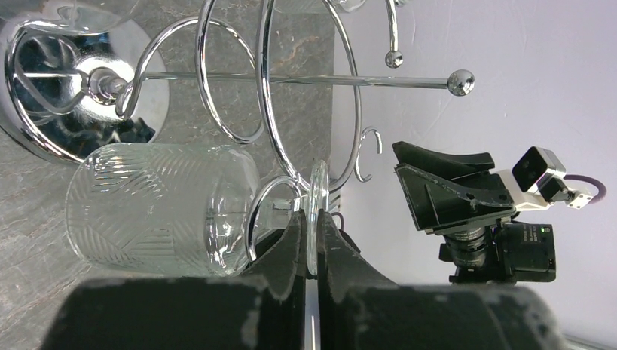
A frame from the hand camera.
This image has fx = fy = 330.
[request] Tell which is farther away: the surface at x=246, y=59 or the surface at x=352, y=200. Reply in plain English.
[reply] In terms of distance to the camera, between the surface at x=246, y=59 and the surface at x=352, y=200 the larger belongs to the surface at x=352, y=200.
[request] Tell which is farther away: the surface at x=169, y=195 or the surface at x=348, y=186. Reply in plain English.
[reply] In terms of distance to the camera, between the surface at x=169, y=195 and the surface at x=348, y=186 the larger belongs to the surface at x=348, y=186.
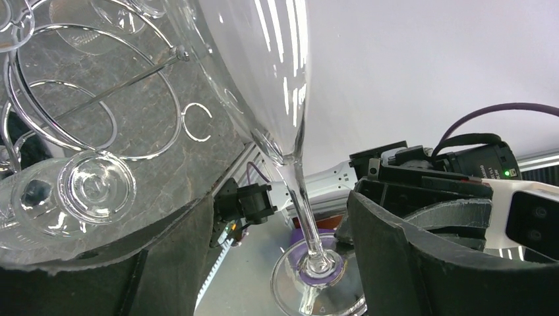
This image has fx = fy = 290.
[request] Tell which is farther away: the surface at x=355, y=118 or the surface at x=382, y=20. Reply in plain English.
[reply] In terms of distance to the camera, between the surface at x=355, y=118 and the surface at x=382, y=20 the larger belongs to the surface at x=355, y=118.
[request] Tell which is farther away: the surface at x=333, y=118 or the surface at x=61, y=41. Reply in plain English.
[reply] In terms of distance to the camera, between the surface at x=333, y=118 and the surface at x=61, y=41 the larger belongs to the surface at x=333, y=118.
